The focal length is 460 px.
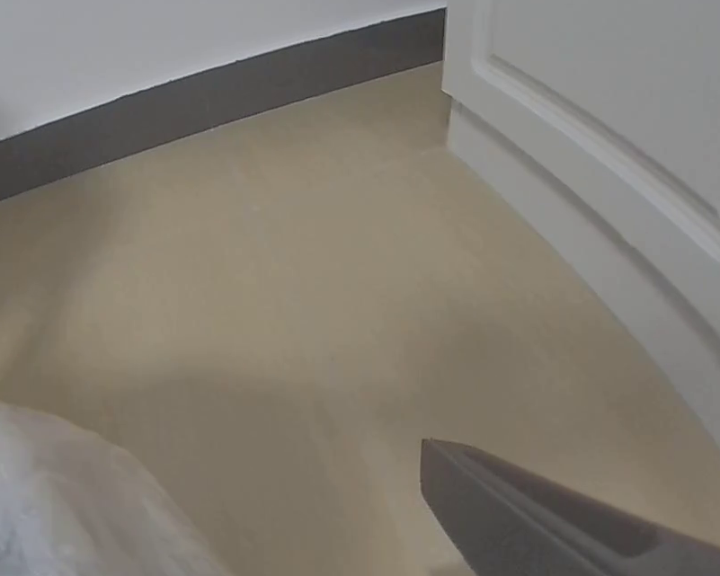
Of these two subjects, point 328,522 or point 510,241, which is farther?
point 510,241

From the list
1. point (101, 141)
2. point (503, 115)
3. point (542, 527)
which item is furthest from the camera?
point (101, 141)

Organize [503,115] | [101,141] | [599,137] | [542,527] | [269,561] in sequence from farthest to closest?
[101,141] > [503,115] > [599,137] > [269,561] > [542,527]

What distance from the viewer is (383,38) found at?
67.5 centimetres

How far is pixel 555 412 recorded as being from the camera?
39.6cm

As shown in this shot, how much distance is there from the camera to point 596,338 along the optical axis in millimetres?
440

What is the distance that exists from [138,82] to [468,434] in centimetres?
56.1

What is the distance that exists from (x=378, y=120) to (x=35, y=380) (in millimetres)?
549

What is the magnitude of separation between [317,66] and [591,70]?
0.424m

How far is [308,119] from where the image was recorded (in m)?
0.652

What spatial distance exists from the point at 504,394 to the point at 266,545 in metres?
0.224

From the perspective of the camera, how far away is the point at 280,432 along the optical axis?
0.375 meters

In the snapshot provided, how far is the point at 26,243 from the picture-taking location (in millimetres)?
486

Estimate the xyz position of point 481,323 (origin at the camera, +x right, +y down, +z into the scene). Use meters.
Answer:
(0.112, 0.034, 0.448)

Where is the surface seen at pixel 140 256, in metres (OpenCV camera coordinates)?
(-0.243, -0.032, 0.483)

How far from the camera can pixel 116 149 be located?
0.581 m

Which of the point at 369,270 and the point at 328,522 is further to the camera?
the point at 369,270

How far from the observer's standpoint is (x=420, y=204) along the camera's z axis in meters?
0.544

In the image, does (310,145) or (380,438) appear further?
(310,145)

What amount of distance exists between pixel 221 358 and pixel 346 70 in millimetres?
495

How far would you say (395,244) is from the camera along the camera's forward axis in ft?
1.655

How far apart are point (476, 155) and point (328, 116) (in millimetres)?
226

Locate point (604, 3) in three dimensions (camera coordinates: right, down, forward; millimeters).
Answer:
(195, -195, 306)
